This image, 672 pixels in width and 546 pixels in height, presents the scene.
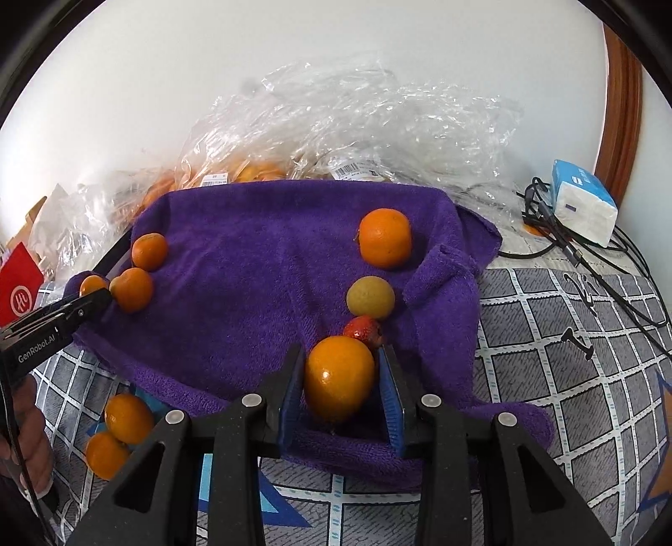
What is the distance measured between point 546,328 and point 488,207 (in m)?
0.154

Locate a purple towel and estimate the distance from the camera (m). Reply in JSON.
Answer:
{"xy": [252, 272], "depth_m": 0.192}

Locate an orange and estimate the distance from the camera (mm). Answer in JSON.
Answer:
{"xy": [385, 237], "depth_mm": 161}

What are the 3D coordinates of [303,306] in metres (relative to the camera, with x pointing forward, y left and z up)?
(0.164, 0.024, -0.013)

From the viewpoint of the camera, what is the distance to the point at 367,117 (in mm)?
251

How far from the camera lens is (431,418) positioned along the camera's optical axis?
6.8 centimetres

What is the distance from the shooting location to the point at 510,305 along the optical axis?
0.154 meters

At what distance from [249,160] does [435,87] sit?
241mm

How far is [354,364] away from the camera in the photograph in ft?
0.324

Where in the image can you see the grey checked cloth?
[567, 335]

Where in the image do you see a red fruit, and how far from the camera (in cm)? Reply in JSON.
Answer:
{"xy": [363, 329], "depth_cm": 12.7}

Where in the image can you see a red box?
(19, 290)

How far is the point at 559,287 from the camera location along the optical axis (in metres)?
0.153

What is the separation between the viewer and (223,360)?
14.1cm

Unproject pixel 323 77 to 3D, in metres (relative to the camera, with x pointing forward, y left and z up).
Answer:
(0.257, 0.023, 0.272)

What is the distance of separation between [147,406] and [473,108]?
37.7 cm

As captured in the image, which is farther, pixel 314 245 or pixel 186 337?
pixel 314 245

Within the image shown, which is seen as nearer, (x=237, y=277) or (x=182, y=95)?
(x=237, y=277)

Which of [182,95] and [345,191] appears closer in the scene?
[345,191]

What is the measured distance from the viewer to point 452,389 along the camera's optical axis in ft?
0.306

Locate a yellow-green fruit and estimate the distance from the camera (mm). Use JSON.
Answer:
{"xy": [371, 297], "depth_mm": 142}

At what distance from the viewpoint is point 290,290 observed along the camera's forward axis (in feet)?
0.575

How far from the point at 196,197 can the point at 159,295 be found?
0.132 metres
